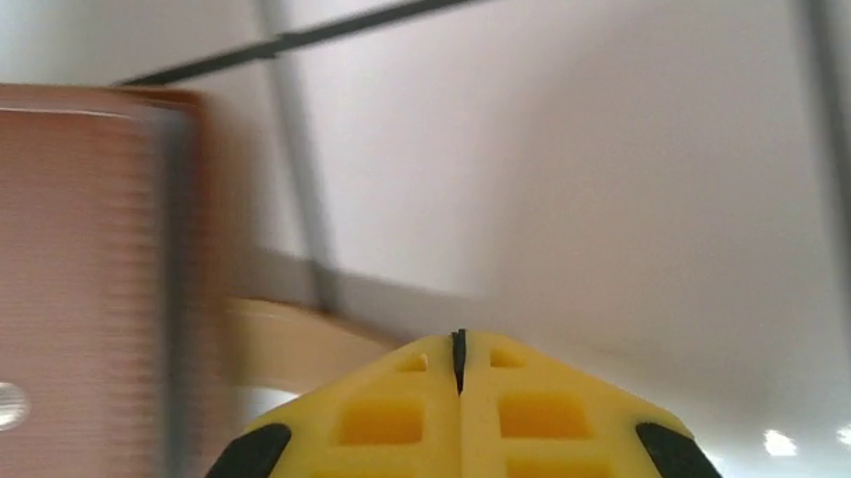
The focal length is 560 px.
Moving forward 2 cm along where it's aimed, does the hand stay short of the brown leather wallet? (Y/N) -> N.
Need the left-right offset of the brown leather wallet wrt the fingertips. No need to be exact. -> Measured sideways from the fingers, the position of the brown leather wallet is 7 cm left.
